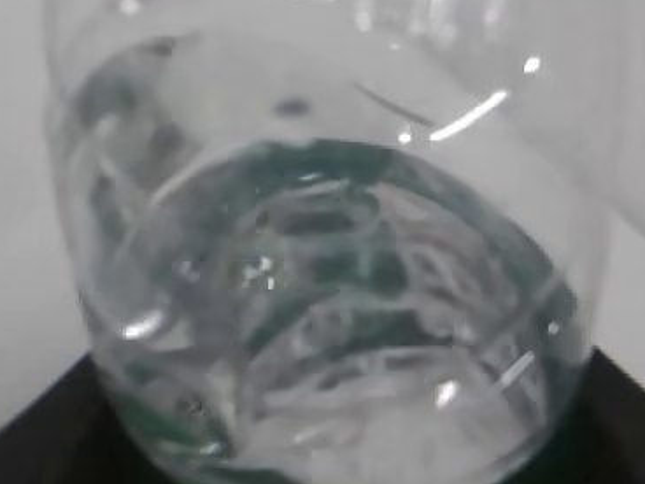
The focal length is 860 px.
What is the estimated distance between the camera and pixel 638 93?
46.4 centimetres

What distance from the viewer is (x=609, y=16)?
1.450 ft

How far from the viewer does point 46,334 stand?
28.2 cm

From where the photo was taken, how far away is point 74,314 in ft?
0.96

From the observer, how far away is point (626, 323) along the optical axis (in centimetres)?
45.8

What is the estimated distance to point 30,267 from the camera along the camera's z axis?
0.29 metres

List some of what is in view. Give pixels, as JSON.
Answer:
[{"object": "bottle", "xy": [325, 135]}]

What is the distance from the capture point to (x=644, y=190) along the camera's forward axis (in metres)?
0.50

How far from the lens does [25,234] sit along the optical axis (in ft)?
0.99
